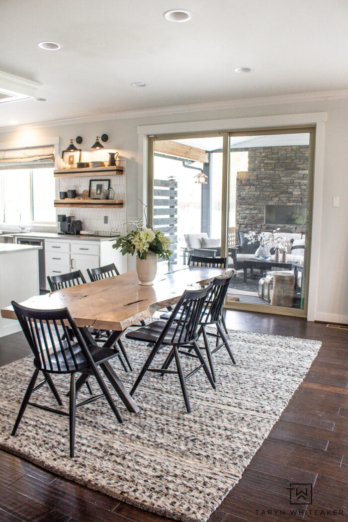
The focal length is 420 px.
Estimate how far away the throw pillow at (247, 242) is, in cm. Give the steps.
Opposite edges: (249, 231), (249, 253)
Physical size ~ 29.1 cm
Size in the image = 253 - 231 = 22 px
Depth = focal length * physical size / size in the image = 420 * 29.1 / 22 = 555.5 cm
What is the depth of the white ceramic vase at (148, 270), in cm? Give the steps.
Opposite edges: (148, 251), (148, 285)
Physical size ~ 28.1 cm
Size in the image = 285 - 251 = 34 px
Depth = focal length * physical size / size in the image = 420 * 28.1 / 34 = 347.1 cm
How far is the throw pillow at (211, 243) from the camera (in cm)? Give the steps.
Opposite edges: (201, 242), (220, 244)
Physical size ~ 25.2 cm
Size in the image = sqrt((220 - 201)**2 + (244 - 242)**2) = 19 px
Depth = focal length * physical size / size in the image = 420 * 25.2 / 19 = 557.1 cm
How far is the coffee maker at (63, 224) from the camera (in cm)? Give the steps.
Opposite edges: (63, 214), (63, 234)
Physical size ~ 31.3 cm
Size in the image = 234 - 214 = 20 px
Depth = focal length * physical size / size in the image = 420 * 31.3 / 20 = 657.3 cm
